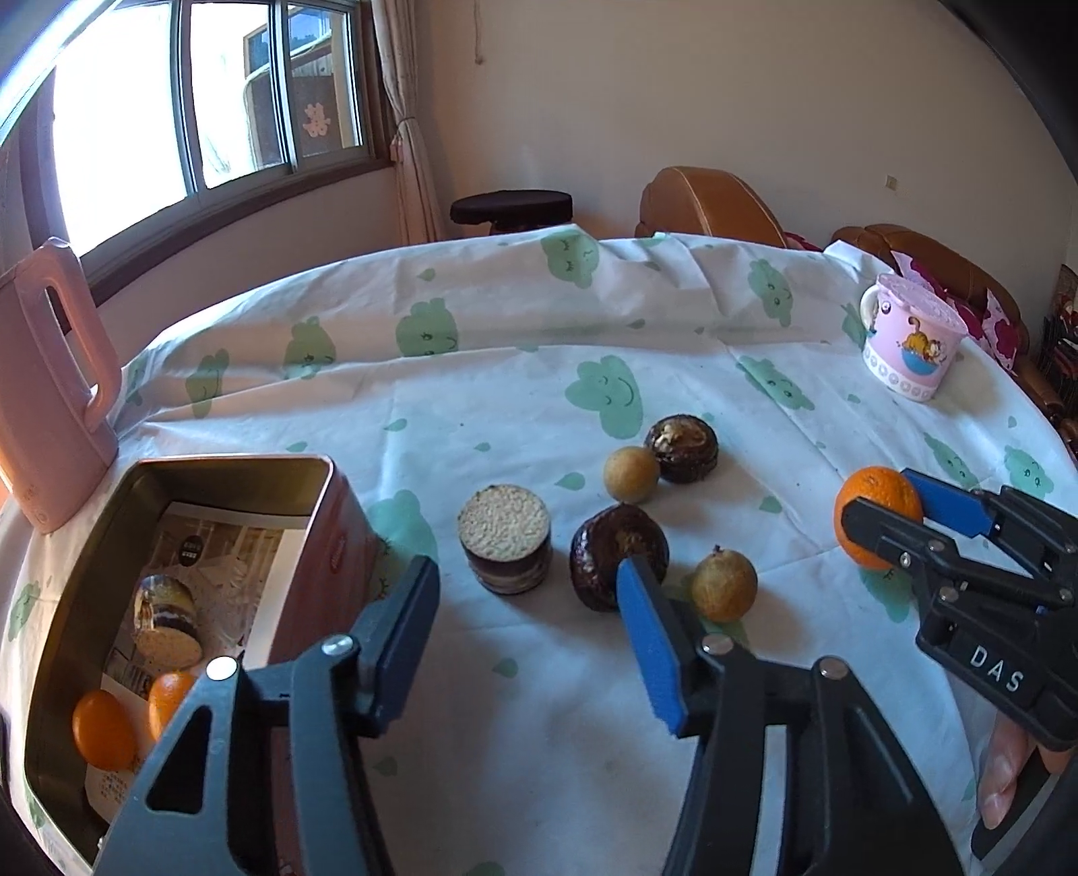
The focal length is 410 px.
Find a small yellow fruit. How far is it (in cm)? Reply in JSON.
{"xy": [630, 472], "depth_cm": 17.2}
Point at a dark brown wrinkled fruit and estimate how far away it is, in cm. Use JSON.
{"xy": [623, 530], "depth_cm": 14.3}
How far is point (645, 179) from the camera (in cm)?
181.7
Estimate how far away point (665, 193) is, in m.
1.26
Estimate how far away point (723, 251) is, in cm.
29.6
